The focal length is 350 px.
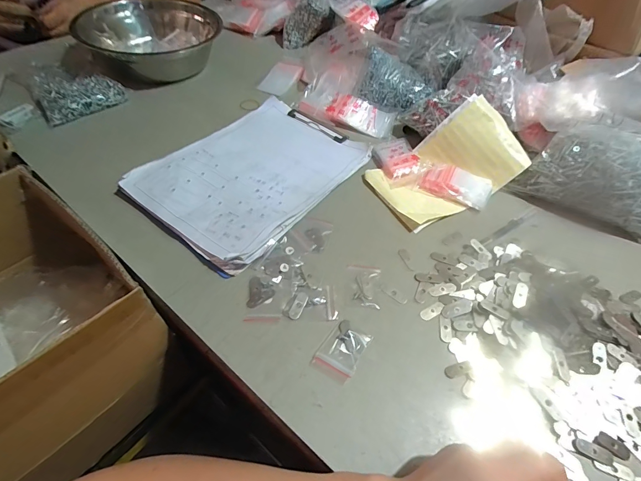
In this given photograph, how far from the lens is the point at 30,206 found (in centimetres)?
44.3

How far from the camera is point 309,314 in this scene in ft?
1.22

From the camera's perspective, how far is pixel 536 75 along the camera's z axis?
1.949ft

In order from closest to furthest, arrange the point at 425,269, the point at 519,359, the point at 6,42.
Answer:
the point at 519,359, the point at 425,269, the point at 6,42

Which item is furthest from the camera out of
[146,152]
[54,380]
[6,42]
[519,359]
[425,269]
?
[6,42]

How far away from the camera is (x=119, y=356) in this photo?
1.125 ft

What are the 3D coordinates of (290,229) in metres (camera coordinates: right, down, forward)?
(-0.037, -0.014, 0.435)

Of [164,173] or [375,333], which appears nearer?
[375,333]

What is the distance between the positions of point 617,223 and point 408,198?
27.6cm

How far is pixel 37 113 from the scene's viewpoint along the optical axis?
1.803 ft

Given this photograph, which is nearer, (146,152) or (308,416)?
(308,416)

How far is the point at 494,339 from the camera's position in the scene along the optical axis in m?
0.36

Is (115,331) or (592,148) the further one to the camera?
(592,148)

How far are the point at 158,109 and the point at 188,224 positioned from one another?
30.1cm

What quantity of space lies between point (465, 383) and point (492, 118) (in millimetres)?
372

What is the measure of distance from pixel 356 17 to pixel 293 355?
0.65m

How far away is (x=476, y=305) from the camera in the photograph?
1.268ft

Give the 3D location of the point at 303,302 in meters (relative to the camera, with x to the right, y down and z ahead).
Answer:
(-0.019, 0.068, 0.380)

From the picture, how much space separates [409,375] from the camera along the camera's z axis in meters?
0.34

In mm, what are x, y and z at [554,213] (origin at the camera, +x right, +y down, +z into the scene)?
(334, -38, 496)

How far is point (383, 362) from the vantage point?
35.0cm

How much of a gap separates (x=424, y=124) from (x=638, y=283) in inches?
13.65

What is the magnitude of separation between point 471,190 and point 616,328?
228 millimetres
